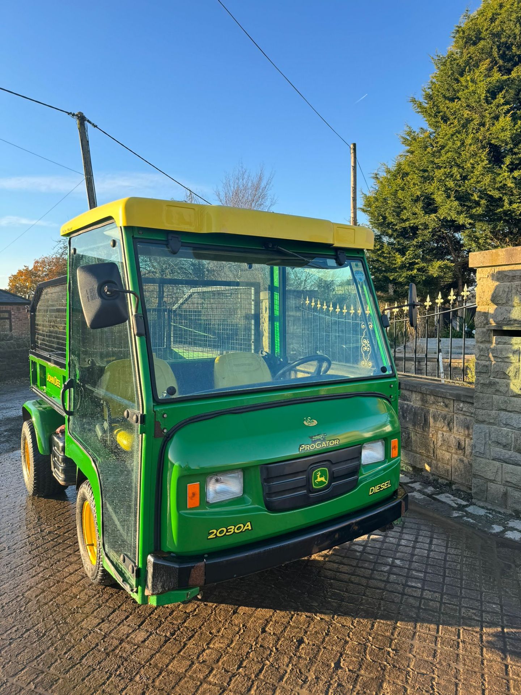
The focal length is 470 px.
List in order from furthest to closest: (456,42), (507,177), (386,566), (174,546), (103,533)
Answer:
(456,42) > (507,177) > (386,566) > (103,533) > (174,546)

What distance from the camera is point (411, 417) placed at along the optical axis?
5.64m

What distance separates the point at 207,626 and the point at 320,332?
1.96 metres

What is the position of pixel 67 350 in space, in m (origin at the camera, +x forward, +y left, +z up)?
(3.58, 1.47, -0.02)

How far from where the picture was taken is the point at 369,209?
20391 mm

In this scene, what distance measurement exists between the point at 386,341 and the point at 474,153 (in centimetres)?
1513

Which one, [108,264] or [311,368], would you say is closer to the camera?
[108,264]

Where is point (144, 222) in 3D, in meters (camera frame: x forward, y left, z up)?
(2.40, 0.59, 0.64)

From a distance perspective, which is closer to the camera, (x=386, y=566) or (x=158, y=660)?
(x=158, y=660)

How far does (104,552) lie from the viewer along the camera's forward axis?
273 centimetres

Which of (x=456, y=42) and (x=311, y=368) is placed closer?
(x=311, y=368)

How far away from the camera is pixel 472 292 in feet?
55.8

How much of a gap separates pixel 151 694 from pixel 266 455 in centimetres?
128

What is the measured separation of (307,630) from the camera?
276 centimetres

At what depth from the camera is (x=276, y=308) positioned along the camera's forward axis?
313 cm

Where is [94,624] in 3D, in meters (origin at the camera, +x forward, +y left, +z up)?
(2.87, 1.01, -1.69)

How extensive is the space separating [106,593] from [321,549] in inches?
62.5

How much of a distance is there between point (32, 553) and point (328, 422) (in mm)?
2769

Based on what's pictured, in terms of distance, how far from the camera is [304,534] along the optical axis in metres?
2.63

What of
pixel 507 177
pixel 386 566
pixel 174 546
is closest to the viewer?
pixel 174 546

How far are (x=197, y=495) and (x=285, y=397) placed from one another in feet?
2.46

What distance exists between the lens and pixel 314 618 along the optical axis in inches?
113

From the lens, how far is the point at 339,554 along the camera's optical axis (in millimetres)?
3656
